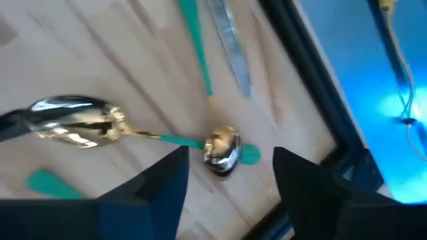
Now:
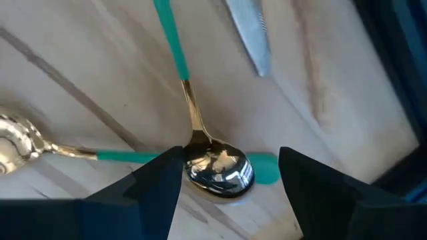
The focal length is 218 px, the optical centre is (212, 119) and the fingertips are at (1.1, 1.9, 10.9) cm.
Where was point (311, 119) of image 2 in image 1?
[275, 125]
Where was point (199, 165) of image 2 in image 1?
[207, 151]
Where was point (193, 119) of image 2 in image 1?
[212, 120]
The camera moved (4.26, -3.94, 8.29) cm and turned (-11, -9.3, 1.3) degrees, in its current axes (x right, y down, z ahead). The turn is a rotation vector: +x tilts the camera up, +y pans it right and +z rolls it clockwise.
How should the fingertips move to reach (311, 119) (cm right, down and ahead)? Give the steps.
Match in image 1: (275, 125)
Lens distortion: small
Corrected for the turn = (275, 125) rotated by (11, 9.3, -1.3) degrees = (317, 80)
Disparity in y = 80 - 119 = -39 px
Pixels from centre = 80 - 119 = -39 px
Depth = (focal length · move down - pixels from centre · move ahead) / disparity = (218 · (-3.94) - (-39) · 8.29) / (-39) = (-858.92 - (-323.31)) / (-39) = -535.61 / (-39) = 13.7 cm
Right of the camera = (x - centre x) · depth / focal length = (311 - 212) · 13.7 / 218 = 6.2 cm
Down from the camera = (y - centre y) · depth / focal length = (119 - 119) · 13.7 / 218 = 0.0 cm
From the fingertips = (right, down, depth) - fingertips = (6.2, 0.0, 13.7) - (1.1, 1.9, 10.9) = (5.1, -1.9, 2.8) cm
Between the fingers? no
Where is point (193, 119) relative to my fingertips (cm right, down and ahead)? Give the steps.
Match in image 1: (212, 120)
Lens distortion: small
Corrected for the turn = (212, 120) rotated by (11, 9.3, -1.3) degrees = (248, 77)
Disparity in x = 248 - 193 = 55 px
Pixels from centre = 248 - 212 = 36 px
Depth = (focal length · move right - pixels from centre · move ahead) / disparity = (218 · 4.26 - 36 · 8.29) / 55 = (928.68 - 298.44) / 55 = 630.24 / 55 = 11.5 cm
Right of the camera = (x - centre x) · depth / focal length = (193 - 212) · 11.5 / 218 = -1.0 cm
Down from the camera = (y - centre y) · depth / focal length = (119 - 119) · 11.5 / 218 = 0.0 cm
From the fingertips = (right, down, depth) - fingertips = (-1.0, 0.0, 11.5) - (1.1, 1.9, 10.9) = (-2.1, -1.9, 0.6) cm
Between the fingers? maybe
